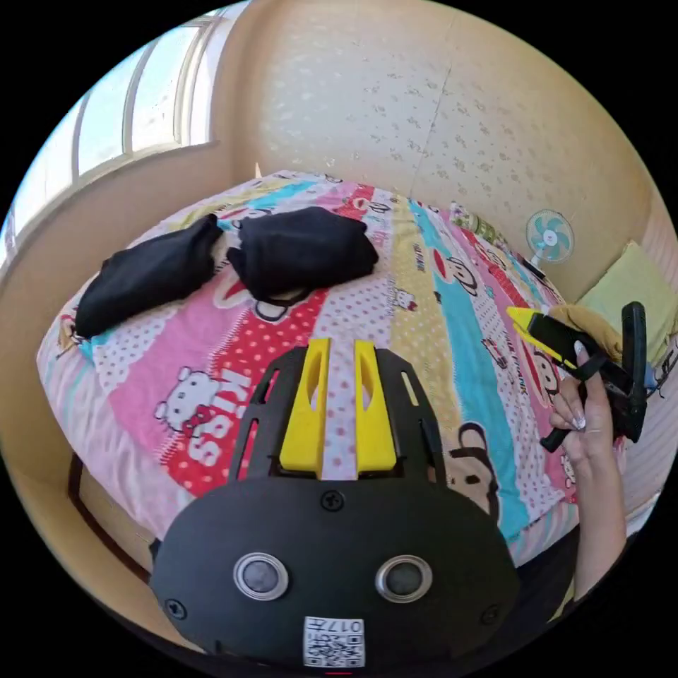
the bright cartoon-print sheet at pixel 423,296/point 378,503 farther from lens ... bright cartoon-print sheet at pixel 423,296
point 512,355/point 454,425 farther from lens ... point 512,355
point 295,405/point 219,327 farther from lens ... point 219,327
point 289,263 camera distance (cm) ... 29.7
